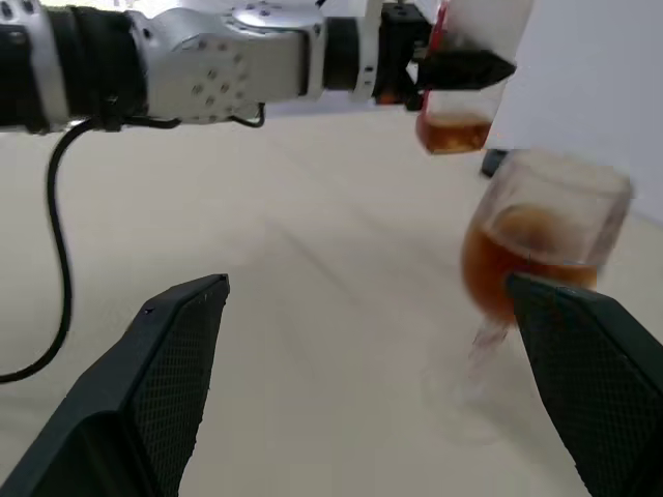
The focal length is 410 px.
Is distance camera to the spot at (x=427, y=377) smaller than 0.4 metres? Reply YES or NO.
YES.
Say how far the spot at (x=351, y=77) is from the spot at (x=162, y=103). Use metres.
I'd say 0.124 metres.
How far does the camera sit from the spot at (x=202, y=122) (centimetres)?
Roughly 25.9 centimetres.
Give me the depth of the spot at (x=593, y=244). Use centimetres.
Approximately 19.1 centimetres.
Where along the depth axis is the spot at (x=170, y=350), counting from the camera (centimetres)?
6.9 centimetres or so.
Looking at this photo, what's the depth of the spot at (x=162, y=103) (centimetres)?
23.4 centimetres.
